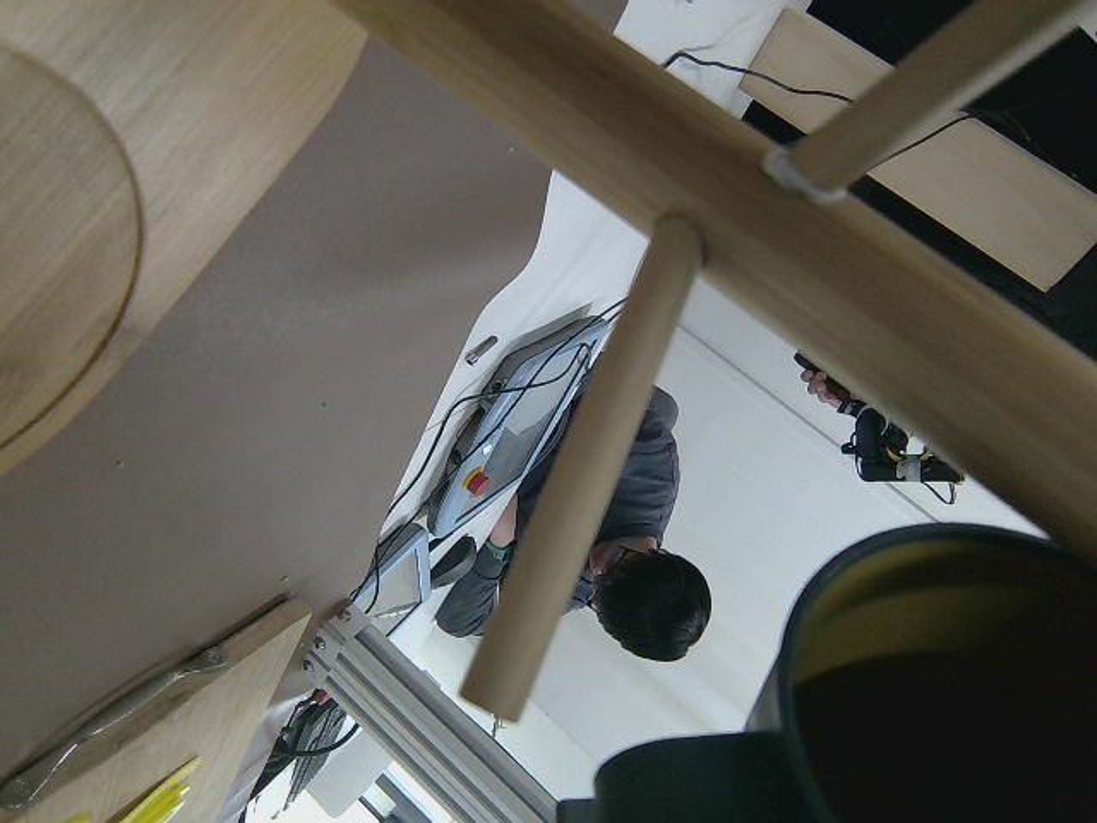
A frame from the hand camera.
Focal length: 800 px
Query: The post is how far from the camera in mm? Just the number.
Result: 123
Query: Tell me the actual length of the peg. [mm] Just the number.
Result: 80
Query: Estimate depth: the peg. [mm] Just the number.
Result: 116
